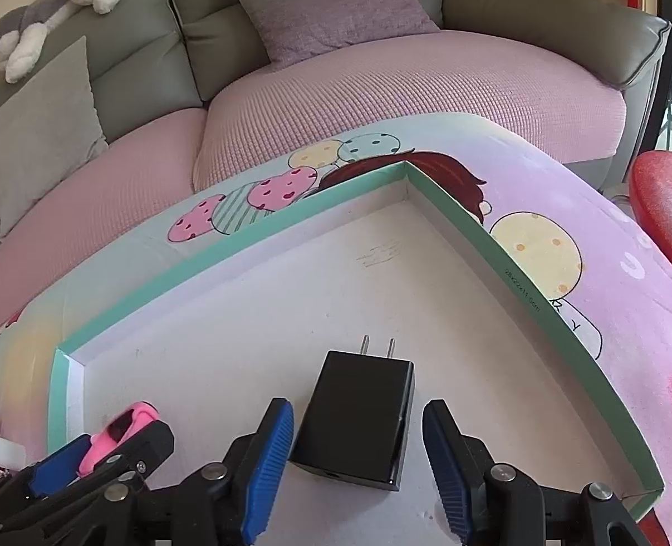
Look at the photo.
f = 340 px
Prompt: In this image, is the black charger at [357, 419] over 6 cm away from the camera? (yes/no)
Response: Yes.

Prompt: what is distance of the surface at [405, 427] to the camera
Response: 11.9 cm.

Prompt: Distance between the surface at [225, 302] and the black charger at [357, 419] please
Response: 12.8 cm.

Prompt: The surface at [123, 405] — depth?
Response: 18.1 cm.

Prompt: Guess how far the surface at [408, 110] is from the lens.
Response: 39.4 cm.

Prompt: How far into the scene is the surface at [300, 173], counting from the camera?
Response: 29.6 cm.

